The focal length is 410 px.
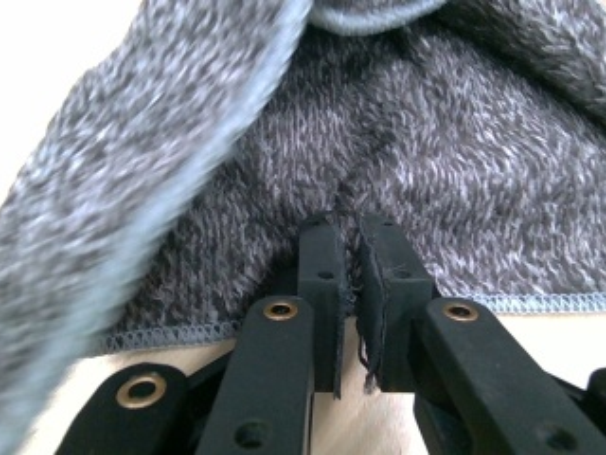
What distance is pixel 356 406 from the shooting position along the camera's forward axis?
0.094 metres

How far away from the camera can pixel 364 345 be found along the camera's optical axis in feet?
0.292

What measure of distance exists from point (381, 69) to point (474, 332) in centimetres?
9.6

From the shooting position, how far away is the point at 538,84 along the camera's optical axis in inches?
5.07

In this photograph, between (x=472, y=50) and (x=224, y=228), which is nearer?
(x=224, y=228)

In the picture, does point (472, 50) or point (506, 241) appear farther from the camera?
point (472, 50)

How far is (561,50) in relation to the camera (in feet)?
0.368

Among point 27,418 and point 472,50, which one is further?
point 472,50

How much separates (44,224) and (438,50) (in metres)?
0.123

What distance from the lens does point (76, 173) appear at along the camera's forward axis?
7.8 centimetres

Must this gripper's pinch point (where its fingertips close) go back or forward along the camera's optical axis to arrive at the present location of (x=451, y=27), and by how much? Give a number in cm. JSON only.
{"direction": "forward", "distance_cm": 2.4}

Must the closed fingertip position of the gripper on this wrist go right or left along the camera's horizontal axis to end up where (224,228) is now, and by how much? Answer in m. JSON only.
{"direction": "left", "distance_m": 0.031}

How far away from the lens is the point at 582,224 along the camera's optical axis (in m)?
0.104

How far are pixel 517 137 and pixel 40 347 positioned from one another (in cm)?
13.0

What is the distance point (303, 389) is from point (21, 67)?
0.523ft

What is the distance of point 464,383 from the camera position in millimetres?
56

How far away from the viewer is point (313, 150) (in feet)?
0.369

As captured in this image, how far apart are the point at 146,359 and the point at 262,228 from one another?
39 millimetres

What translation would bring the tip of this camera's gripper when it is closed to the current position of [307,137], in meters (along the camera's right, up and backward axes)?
(-0.011, 0.031, -0.001)

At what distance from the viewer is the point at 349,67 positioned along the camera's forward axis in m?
0.130

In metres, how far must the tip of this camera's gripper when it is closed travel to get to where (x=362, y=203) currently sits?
0.014

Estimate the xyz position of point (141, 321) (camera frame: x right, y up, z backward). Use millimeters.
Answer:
(-36, -21, -90)

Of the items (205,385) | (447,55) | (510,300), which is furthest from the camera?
(447,55)

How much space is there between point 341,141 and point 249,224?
38mm

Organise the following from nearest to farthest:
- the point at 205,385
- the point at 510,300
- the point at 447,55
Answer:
the point at 205,385 < the point at 510,300 < the point at 447,55

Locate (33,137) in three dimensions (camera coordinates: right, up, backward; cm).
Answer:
(-8.8, 2.9, -13.4)

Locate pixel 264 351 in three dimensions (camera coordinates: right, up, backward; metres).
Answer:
(-0.006, -0.019, -0.061)
